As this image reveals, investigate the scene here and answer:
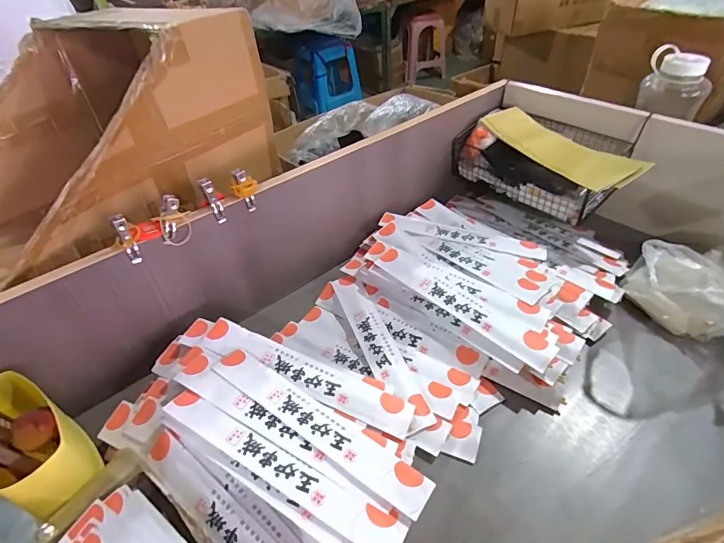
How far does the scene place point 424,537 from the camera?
418 mm

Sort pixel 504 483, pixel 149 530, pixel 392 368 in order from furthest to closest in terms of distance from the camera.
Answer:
pixel 392 368 → pixel 504 483 → pixel 149 530

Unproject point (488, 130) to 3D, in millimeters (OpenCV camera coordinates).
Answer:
(235, -263, 758)

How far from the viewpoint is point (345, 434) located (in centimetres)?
43.5

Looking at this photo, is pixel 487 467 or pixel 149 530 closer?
pixel 149 530

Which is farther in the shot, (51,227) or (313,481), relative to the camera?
(51,227)

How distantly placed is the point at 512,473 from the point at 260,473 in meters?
0.28

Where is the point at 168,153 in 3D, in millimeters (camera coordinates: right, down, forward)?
(-281, -171, 590)

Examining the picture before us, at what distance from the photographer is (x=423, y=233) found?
69.8 centimetres

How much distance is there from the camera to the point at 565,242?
72.5cm

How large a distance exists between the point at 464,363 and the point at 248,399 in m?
0.28

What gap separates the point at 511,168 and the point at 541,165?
0.172 ft

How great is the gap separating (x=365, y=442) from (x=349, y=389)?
8.2 centimetres

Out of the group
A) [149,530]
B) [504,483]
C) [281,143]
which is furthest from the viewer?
[281,143]

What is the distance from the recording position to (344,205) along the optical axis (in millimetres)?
670

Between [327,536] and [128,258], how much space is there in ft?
1.23

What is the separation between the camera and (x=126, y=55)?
29.75 inches

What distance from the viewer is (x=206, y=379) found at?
47.9 centimetres

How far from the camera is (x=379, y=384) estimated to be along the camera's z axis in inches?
20.54

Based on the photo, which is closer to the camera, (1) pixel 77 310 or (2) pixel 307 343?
(1) pixel 77 310

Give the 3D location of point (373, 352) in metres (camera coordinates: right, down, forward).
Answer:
(0.016, 0.113, 0.569)

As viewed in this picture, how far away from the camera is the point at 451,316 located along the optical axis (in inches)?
22.41
